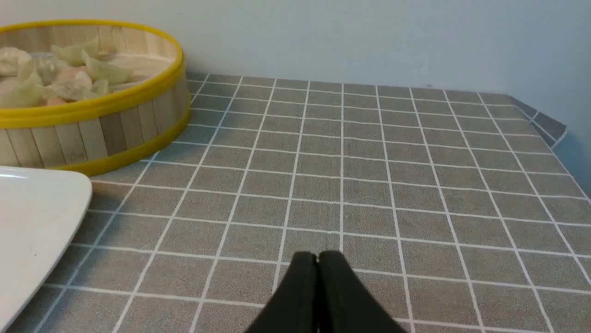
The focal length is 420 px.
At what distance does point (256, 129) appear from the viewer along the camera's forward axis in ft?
1.545

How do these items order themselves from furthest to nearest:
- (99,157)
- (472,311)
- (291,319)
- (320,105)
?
(320,105)
(99,157)
(472,311)
(291,319)

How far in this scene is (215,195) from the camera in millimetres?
374

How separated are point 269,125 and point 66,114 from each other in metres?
0.205

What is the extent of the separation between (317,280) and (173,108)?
373 millimetres

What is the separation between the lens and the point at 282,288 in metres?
0.093

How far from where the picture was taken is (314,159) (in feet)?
1.400

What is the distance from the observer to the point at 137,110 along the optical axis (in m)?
0.388

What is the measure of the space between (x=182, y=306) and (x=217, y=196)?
0.381ft

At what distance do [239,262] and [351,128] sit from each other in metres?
0.230

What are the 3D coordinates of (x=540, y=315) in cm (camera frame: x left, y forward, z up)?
(-15.9, 28.3, -9.5)

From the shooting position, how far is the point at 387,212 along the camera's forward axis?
1.193 feet

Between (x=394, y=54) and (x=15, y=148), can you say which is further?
(x=394, y=54)

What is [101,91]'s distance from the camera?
0.458 meters

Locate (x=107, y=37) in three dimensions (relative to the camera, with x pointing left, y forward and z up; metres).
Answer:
(0.254, 0.544, 0.176)

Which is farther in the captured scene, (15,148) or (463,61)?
(463,61)

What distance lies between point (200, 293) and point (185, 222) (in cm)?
7.6

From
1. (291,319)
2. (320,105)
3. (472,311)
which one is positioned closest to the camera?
(291,319)

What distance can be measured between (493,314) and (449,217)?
0.318 feet

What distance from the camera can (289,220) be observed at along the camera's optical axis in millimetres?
351

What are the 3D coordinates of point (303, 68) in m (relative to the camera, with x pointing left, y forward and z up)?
(0.002, 0.590, 0.149)

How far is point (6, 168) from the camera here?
1.170 feet

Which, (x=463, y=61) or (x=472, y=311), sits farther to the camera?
(x=463, y=61)
